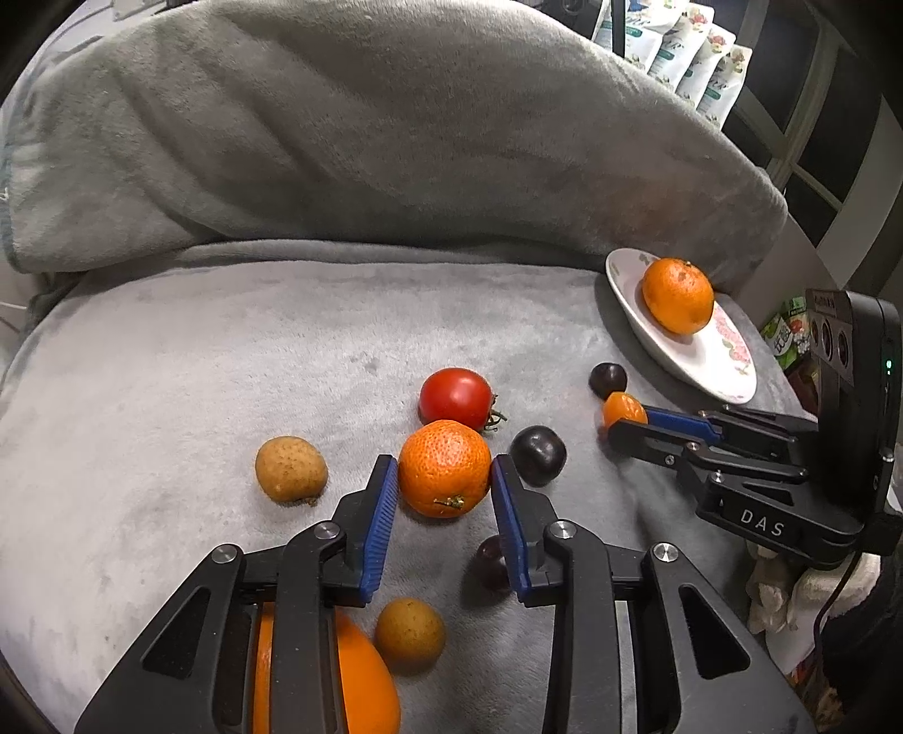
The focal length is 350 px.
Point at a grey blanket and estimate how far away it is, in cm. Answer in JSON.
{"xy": [226, 339], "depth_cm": 16.6}
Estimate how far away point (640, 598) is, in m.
0.06
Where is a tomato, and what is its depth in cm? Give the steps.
Position in the image: (456, 397)
Endpoints: (420, 392), (493, 402)
Apparent size = √((493 - 420)² + (402 - 392)²) = 74 px
Actual size ≈ 3.4 cm
Distance = focal length × actual size / apparent size = 350 × 3.4 / 74 = 16.1 cm
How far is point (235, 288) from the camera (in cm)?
18.9
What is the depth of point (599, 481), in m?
0.17
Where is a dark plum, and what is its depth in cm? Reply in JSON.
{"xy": [539, 455], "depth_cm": 15.0}
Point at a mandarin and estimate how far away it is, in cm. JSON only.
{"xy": [444, 469], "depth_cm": 11.7}
